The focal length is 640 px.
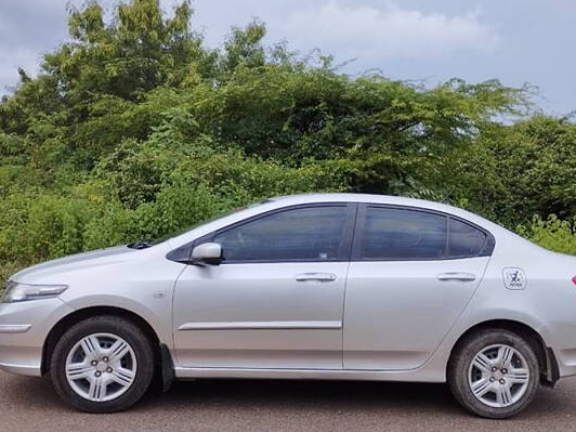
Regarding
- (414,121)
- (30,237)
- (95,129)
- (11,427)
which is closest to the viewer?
(11,427)

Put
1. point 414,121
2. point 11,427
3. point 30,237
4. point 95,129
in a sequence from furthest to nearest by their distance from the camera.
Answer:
point 95,129 → point 414,121 → point 30,237 → point 11,427

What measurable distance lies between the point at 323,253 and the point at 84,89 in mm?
12903

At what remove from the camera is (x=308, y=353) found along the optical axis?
449 centimetres

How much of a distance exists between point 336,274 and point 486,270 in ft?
3.59

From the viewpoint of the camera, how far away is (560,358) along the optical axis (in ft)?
14.7

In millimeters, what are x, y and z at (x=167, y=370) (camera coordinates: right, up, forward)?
(-850, -1090, 4497)

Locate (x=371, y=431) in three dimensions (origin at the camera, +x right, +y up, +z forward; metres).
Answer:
(0.56, -1.45, 4.25)

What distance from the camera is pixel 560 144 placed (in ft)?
43.2

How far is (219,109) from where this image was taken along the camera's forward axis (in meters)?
12.0

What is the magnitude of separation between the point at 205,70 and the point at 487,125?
23.1ft

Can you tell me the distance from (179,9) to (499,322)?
556 inches

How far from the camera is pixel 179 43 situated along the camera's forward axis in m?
16.6

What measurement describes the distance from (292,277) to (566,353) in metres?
2.03

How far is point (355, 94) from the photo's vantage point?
1137 cm

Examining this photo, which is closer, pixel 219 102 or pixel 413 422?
pixel 413 422

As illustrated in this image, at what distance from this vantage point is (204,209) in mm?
8645

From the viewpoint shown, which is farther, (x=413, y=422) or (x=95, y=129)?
(x=95, y=129)

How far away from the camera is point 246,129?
12061 millimetres

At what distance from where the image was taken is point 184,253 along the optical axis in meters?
4.64

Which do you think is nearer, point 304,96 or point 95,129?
point 304,96

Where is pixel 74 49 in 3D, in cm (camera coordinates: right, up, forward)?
(-551, 429, 1669)

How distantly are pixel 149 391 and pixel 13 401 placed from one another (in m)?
0.96
